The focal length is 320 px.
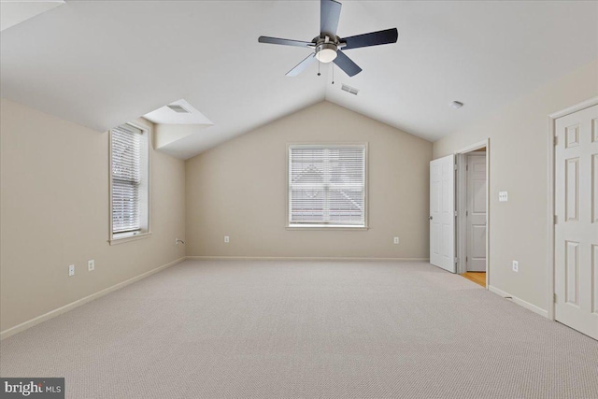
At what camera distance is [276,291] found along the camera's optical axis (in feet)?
13.9

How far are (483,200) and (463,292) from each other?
1973mm

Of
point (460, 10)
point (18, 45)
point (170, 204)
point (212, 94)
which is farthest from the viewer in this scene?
point (170, 204)

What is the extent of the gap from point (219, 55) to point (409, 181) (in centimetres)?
440

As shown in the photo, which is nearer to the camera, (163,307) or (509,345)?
(509,345)

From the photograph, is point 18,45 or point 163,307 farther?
point 163,307

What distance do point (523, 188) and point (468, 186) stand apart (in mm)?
1873

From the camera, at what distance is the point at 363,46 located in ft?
9.10

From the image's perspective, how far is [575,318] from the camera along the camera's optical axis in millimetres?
2936

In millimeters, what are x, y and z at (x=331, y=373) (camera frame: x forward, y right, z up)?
(2189, 217, -1172)

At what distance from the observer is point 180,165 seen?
6.43 meters

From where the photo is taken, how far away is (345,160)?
6.51m

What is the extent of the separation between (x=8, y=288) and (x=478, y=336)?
159 inches

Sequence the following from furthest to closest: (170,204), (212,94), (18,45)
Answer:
1. (170,204)
2. (212,94)
3. (18,45)

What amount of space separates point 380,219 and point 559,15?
4.33m

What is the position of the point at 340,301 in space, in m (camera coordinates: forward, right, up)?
(3.81, 0.49, -1.19)

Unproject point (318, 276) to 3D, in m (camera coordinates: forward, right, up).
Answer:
(5.10, 0.30, -1.20)

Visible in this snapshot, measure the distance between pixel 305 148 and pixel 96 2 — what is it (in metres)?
4.56

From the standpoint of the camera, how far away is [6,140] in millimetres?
2762

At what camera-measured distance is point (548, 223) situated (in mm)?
3271

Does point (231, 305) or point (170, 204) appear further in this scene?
point (170, 204)

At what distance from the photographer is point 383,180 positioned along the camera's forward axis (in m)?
6.43

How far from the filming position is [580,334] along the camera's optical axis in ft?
9.33
